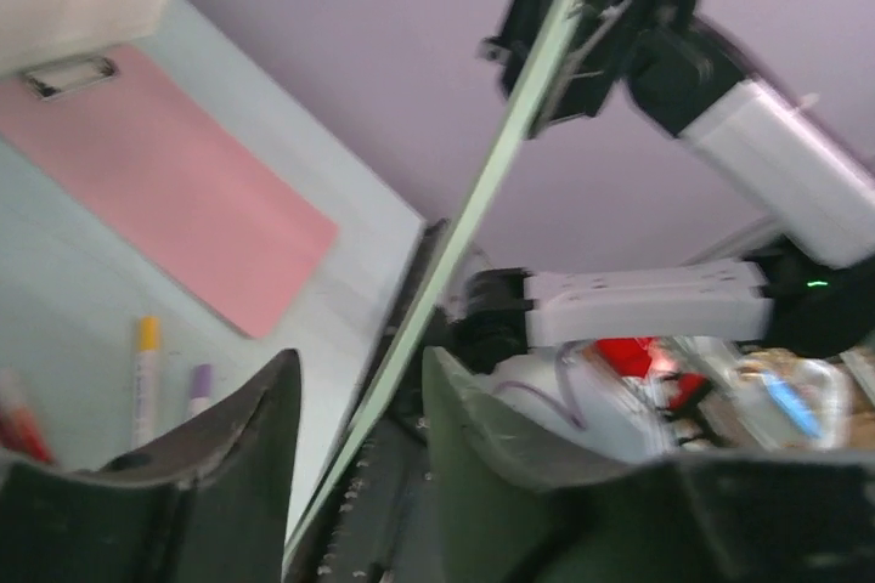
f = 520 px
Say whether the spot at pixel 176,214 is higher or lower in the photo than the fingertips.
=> higher
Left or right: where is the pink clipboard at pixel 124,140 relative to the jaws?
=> left
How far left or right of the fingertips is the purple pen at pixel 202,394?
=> 12 cm left
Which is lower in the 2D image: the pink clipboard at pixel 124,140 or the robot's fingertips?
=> the robot's fingertips
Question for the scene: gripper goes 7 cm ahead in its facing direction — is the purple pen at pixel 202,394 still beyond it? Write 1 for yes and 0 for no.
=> 1
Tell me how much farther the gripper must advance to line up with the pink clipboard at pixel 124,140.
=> 35 cm
